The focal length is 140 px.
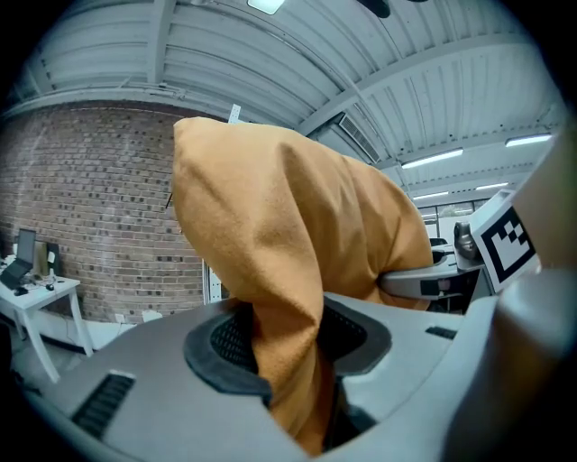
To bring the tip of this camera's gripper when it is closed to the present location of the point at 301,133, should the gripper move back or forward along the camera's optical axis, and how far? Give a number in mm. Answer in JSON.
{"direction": "forward", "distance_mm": 1669}

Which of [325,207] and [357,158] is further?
[357,158]

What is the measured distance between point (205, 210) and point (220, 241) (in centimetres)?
2.1

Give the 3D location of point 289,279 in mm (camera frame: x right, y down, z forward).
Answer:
(2, 29, 75)

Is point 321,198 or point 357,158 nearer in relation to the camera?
point 321,198

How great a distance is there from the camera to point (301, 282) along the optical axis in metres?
0.08

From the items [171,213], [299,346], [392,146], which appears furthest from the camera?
[392,146]

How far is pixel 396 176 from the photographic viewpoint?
3.09 meters

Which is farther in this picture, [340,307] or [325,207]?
[325,207]

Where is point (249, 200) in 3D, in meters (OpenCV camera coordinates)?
(-0.022, -0.016, 0.075)

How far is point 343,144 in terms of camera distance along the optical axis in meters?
1.79

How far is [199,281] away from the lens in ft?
3.41

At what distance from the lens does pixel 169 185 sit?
92.4 centimetres

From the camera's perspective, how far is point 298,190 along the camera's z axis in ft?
0.32

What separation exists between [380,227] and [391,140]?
2.97 meters

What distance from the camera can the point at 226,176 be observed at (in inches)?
2.99

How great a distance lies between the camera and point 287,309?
7.3cm

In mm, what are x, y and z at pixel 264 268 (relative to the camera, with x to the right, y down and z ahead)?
(-12, 22, 71)

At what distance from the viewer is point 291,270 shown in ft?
0.26

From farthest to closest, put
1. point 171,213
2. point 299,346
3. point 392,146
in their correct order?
point 392,146 > point 171,213 > point 299,346

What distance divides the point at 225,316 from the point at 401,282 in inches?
6.04

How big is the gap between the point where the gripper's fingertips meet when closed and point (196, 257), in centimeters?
124.4

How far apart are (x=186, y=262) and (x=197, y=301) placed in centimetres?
37.4

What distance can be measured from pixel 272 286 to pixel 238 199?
0.170 feet

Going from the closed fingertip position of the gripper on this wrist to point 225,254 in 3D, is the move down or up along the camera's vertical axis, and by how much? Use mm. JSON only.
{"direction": "up", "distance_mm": 39}

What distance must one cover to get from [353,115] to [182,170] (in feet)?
7.88

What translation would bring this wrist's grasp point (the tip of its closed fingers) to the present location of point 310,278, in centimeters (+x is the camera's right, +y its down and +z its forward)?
(0.7, -2.2, -2.7)
